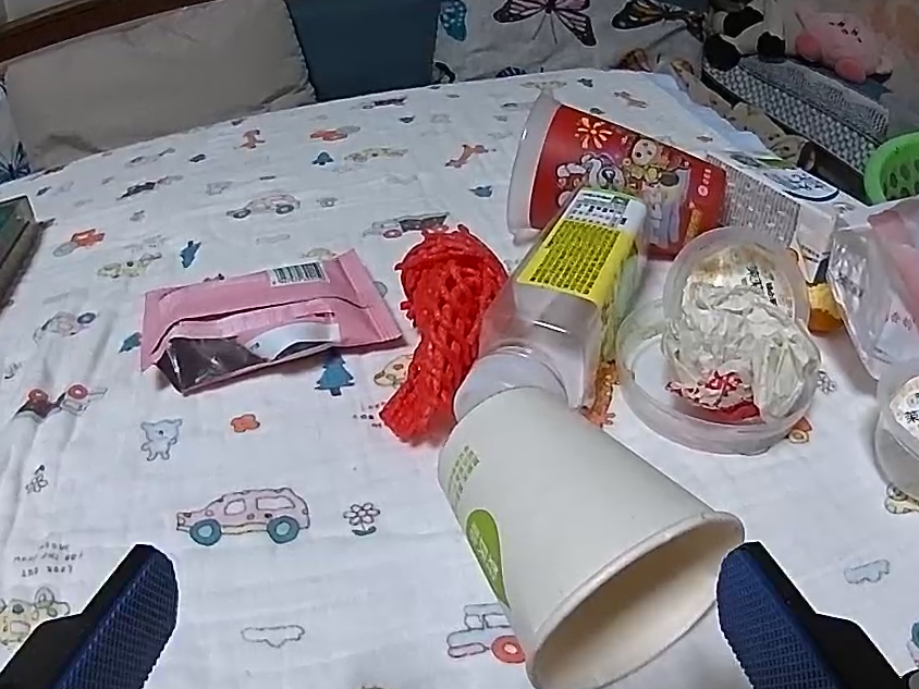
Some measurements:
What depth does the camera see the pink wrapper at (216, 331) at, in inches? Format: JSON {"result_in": 12.1}
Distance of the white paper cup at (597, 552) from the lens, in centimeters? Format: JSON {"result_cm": 15.8}
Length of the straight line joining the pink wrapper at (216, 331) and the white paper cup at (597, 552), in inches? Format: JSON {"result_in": 8.5}
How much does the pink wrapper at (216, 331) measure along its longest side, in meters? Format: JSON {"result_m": 0.126}
